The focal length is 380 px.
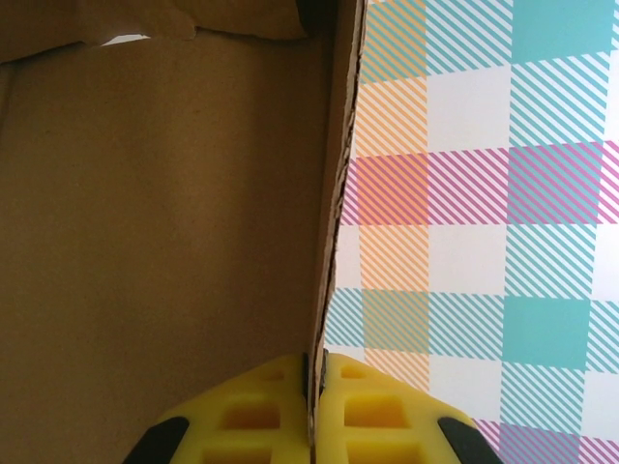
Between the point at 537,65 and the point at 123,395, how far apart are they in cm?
46.9

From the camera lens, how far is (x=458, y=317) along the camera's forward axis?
48.0 centimetres

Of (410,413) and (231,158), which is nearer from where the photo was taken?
(410,413)

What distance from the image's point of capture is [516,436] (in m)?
0.487

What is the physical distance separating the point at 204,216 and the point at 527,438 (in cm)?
54.7

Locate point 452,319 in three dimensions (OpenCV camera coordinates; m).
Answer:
(0.188, 0.110, 0.484)

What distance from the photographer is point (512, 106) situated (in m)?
0.412

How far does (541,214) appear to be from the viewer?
424 mm

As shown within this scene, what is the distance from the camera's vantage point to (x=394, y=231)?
48.6 centimetres

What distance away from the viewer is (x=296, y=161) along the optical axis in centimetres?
12.3

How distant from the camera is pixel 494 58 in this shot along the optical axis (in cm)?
40.8

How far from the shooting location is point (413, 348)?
1.672ft

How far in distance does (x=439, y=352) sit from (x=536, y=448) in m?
0.168

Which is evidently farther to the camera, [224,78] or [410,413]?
[224,78]

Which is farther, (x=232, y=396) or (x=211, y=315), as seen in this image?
(x=211, y=315)

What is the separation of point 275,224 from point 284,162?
0.81 inches

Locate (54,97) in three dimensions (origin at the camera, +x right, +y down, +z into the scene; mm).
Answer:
(-95, -52, 143)

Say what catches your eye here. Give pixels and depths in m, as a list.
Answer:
- cardboard panel (163,221): 0.133 m
